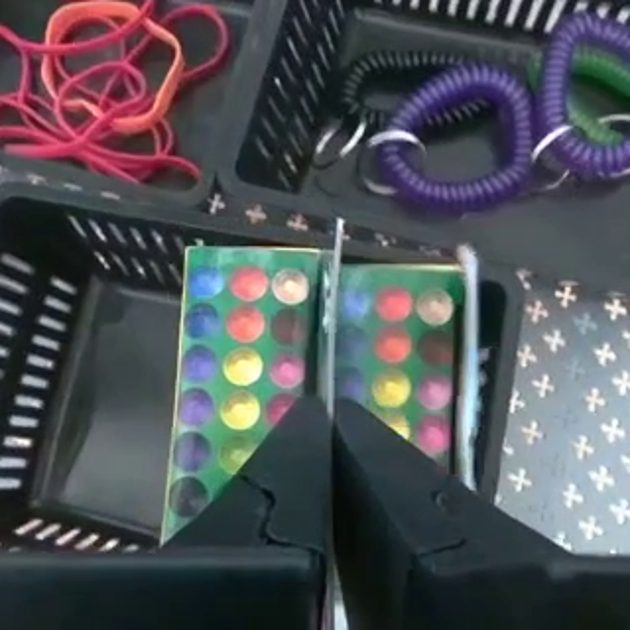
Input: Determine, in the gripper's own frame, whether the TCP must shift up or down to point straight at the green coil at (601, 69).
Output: You'd move up.
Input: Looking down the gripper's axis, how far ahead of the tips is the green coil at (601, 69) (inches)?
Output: Something like 5.3 inches.
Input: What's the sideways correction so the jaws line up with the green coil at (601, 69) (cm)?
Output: 10.0 centimeters right.
